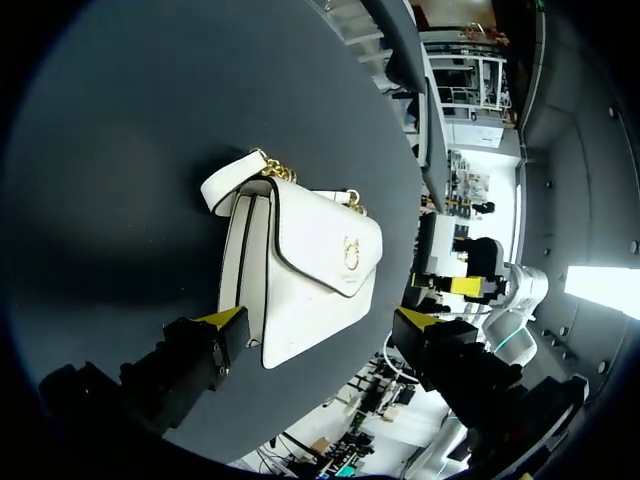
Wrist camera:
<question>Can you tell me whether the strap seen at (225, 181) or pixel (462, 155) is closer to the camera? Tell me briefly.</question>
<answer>The strap seen at (225, 181), by the look of it.</answer>
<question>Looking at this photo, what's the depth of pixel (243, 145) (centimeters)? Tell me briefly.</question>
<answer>About 15.7 centimetres from the camera.</answer>
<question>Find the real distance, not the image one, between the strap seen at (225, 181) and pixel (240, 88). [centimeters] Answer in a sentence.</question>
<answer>They're about 9.4 centimetres apart.</answer>
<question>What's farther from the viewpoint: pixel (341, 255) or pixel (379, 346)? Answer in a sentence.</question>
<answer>I think pixel (379, 346).</answer>
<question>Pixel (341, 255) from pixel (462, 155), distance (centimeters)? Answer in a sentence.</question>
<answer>I'd say 621.4 centimetres.</answer>
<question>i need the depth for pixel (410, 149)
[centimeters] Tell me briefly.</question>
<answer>Roughly 58.6 centimetres.</answer>
